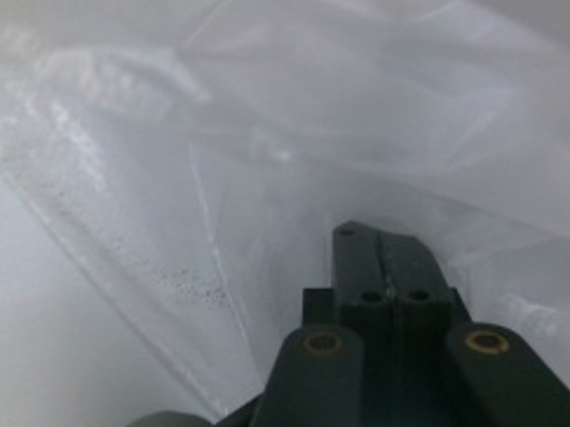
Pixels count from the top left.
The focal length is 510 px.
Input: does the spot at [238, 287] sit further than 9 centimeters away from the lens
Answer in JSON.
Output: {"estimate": true}
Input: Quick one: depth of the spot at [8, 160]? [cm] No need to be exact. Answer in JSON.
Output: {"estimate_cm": 12}
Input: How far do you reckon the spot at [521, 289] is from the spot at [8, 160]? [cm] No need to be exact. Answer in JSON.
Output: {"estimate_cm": 11}
